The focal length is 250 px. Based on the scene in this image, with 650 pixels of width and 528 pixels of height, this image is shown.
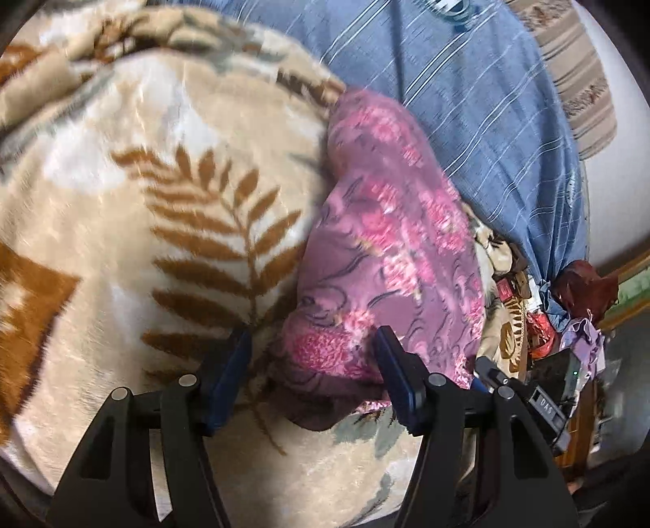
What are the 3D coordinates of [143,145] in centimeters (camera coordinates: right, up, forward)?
(-9.8, 7.1, 10.8)

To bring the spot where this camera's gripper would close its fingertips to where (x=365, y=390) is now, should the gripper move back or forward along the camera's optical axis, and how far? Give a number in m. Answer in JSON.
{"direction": "back", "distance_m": 0.021}

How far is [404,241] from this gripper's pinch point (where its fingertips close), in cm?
7.4

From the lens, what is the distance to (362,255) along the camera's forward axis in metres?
0.124

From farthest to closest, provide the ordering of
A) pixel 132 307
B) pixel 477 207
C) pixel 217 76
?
pixel 477 207 → pixel 217 76 → pixel 132 307

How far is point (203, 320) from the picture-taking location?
11.1cm

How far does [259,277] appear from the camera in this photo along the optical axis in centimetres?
13.5

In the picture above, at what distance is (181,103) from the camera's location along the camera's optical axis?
12.4 cm

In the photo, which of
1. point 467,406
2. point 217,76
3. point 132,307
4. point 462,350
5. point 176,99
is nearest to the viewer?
point 467,406

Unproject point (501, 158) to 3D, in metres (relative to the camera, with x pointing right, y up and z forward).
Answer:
(0.380, 0.220, 0.365)

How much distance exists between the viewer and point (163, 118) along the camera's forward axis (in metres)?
0.116

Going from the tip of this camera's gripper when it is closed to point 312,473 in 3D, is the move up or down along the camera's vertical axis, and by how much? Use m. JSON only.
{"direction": "down", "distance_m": 0.093}

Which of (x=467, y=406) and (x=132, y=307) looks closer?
(x=467, y=406)

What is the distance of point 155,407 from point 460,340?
20.4cm

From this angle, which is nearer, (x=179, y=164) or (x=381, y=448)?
(x=179, y=164)

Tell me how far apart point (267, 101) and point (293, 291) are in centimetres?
17.2

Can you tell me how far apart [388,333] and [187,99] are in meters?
0.188

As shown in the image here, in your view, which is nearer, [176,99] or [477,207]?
[176,99]

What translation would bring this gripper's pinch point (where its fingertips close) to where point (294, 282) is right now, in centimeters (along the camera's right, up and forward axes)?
(-1.1, 2.6, 1.7)

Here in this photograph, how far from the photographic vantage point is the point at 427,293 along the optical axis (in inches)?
5.66

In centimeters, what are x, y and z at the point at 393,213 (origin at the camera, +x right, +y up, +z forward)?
(4.8, 3.3, 14.4)

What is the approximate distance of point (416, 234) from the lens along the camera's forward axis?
153 mm

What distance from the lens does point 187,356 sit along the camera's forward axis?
0.331 feet

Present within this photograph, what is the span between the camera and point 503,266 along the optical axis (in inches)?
18.29

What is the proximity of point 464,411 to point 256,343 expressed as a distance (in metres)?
0.101

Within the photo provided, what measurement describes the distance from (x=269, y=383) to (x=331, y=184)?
0.156 meters
